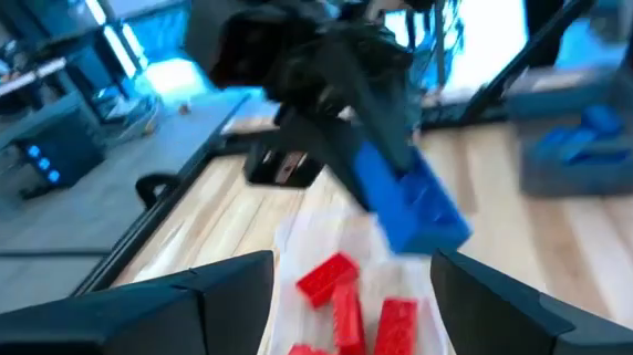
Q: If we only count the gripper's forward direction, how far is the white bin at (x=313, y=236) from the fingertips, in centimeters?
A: 34.3 centimeters
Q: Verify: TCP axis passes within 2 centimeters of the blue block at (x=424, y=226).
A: Nope
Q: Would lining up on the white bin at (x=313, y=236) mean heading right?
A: Nope
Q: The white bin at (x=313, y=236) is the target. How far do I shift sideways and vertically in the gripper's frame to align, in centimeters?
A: Left 1.9 centimeters / down 15.2 centimeters
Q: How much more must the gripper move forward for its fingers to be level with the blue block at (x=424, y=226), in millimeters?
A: 45 millimeters
